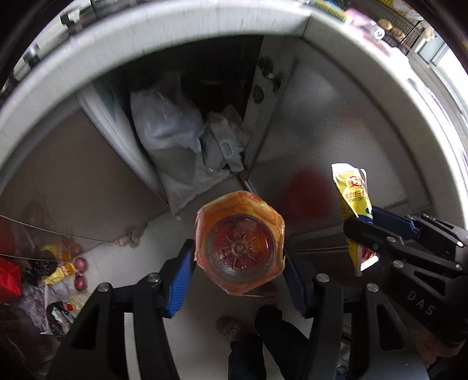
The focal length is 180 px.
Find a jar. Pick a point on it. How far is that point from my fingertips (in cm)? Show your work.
Where the fingertips would meet: at (236, 242), depth ≈ 13.1 cm
Jar: at (240, 241), depth ≈ 8.9 cm
Forward = object depth - fingertip depth = 8.9 - 13.1 = -4.2 cm
Right of the fingertips ≈ 0.2 cm
Down from the fingertips ≈ -1.2 cm
Total distance = sqrt(forward^2 + right^2 + down^2) = sqrt((-4.2)^2 + 0.2^2 + (-1.2)^2) = 4.4 cm
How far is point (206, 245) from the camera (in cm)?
8.6
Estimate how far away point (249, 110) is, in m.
0.49
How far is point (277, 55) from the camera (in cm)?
26.5
